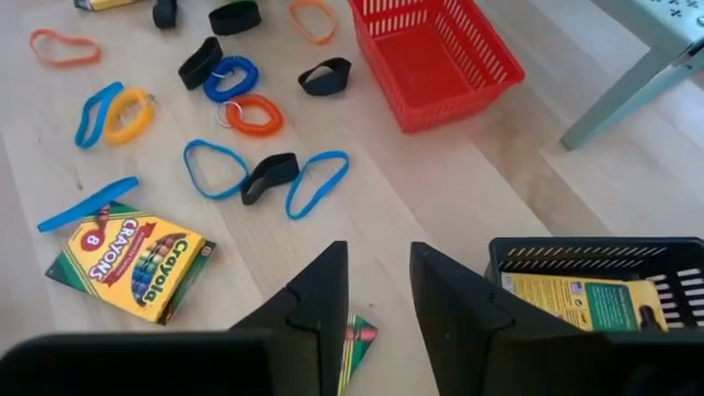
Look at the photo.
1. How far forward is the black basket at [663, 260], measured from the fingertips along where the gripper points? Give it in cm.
13cm from the fingertips.
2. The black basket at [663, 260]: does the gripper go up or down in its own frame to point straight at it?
Move the gripper down.
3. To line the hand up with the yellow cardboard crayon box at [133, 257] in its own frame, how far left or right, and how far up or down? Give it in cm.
Shift 18cm left and 9cm down.
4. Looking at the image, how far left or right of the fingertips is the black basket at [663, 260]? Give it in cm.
Best guess: 22cm right.
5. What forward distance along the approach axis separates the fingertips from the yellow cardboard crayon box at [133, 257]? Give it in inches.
Approx. 6in.
